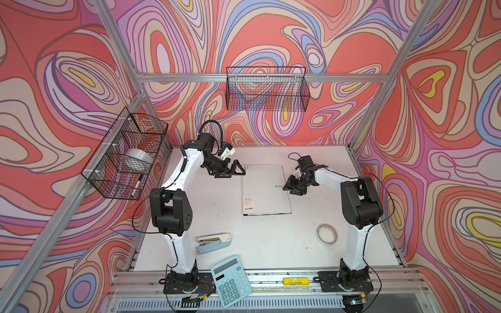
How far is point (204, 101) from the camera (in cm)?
104.2
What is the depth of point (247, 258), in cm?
80.2
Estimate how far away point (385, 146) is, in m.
0.961
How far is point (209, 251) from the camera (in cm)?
81.1
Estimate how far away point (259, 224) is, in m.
0.908
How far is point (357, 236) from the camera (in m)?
0.580
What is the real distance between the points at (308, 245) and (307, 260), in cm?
6.1
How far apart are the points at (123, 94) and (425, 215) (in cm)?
133.7
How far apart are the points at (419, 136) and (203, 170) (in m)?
0.864
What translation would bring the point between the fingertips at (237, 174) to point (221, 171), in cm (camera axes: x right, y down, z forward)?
-5.7, -1.8, -8.6
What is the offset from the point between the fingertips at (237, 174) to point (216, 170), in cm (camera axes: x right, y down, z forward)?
-7.7, -2.0, -8.2
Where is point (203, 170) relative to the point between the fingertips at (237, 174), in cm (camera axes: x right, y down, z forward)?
-11.7, -2.5, -14.1
